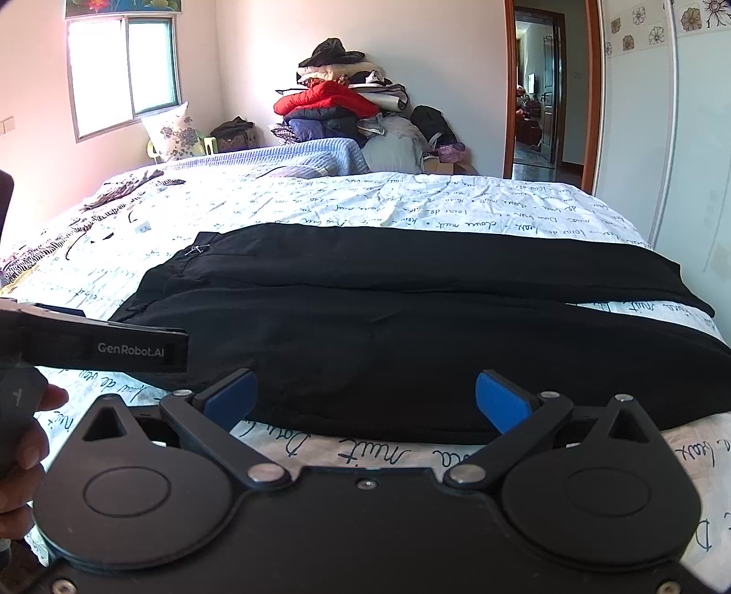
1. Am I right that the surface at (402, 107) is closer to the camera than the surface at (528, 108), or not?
Yep.
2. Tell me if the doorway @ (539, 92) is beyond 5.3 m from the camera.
Nope.
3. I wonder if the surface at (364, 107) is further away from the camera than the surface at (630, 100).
Yep.
